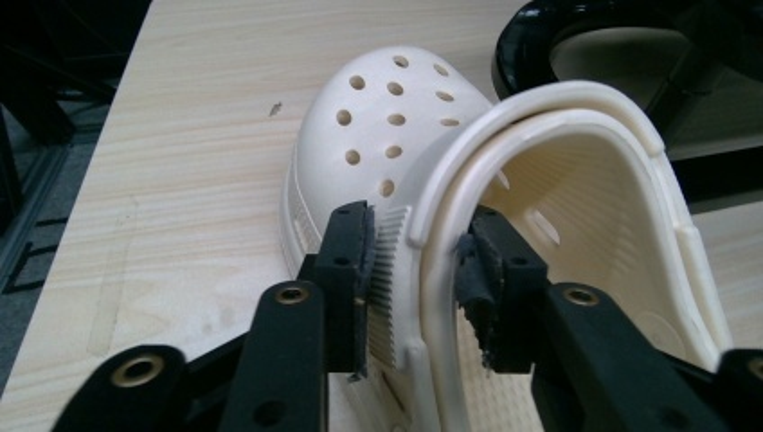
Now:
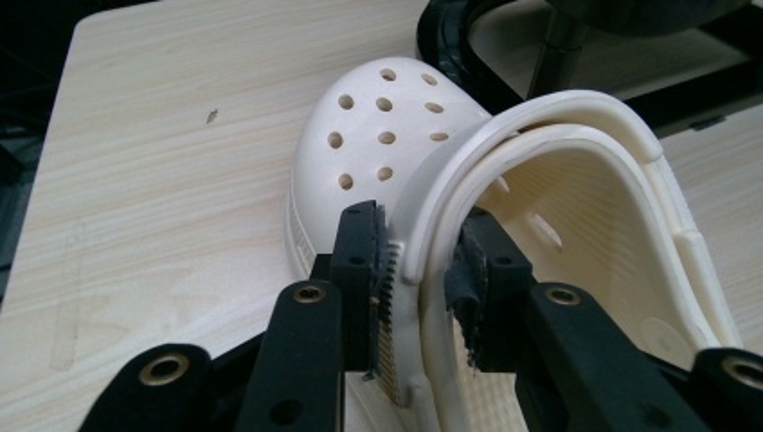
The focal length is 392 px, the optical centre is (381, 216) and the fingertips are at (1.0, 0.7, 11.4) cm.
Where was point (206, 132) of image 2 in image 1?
[267, 124]
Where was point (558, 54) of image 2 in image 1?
[680, 95]
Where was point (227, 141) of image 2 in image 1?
[288, 137]
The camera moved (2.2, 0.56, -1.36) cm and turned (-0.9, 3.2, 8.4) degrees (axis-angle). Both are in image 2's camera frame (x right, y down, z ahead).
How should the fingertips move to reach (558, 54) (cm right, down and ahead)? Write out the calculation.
In image 1: (680, 95)
Lens distortion: small
Corrected for the turn = (680, 95) rotated by (0.9, -3.2, -8.4) degrees = (628, 53)
Shift in x = 628 − 558 = 70 px
Pixels from centre = 628 − 381 = 247 px
Depth = (focal length × move right − pixels from centre × move ahead) / shift = (392 × 2.2 − 247 × (-1.36)) / 70 = (862.4 − (-335.92)) / 70 = 1198.32 / 70 = 17.1 cm
Right of the camera = (x − centre x) × depth / focal length = (558 − 381) × 17.1 / 392 = 7.7 cm
Down from the camera = (y − centre y) × depth / focal length = (54 − 216) × 17.1 / 392 = -7.1 cm
From the fingertips = (right, down, depth) − fingertips = (7.7, -7.1, 17.1) − (1.0, 0.7, 11.4) = (6.7, -7.8, 5.7) cm
Would closing now pinch that exact spot? no
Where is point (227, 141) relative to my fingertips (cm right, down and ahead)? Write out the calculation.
In image 1: (288, 137)
Lens distortion: small
Corrected for the turn = (288, 137) rotated by (0.9, -3.2, -8.4) degrees = (253, 146)
Shift in x = 253 − 227 = 26 px
Pixels from centre = 253 − 381 = -128 px
Depth = (focal length × move right − pixels from centre × move ahead) / shift = (392 × 2.2 − (-128) × (-1.36)) / 26 = (862.4 − 174.08) / 26 = 688.32 / 26 = 26.5 cm
Right of the camera = (x − centre x) × depth / focal length = (227 − 381) × 26.5 / 392 = -10.4 cm
Down from the camera = (y − centre y) × depth / focal length = (141 − 216) × 26.5 / 392 = -5.1 cm
From the fingertips = (right, down, depth) − fingertips = (-10.4, -5.1, 26.5) − (1.0, 0.7, 11.4) = (-11.4, -5.8, 15.1) cm
Would closing now pinch that exact spot? no
